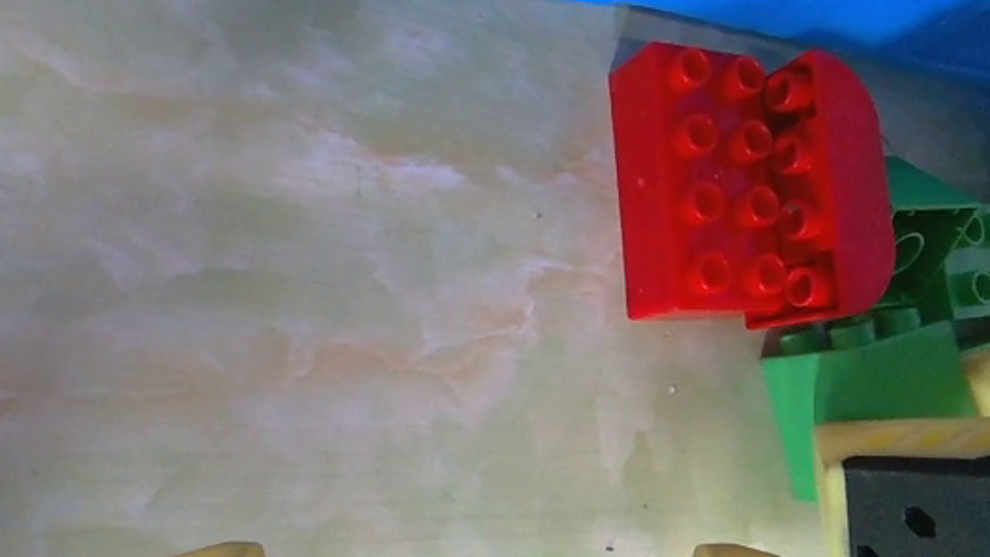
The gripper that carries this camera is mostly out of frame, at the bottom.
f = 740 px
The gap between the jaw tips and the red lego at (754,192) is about 11.1 centimeters.
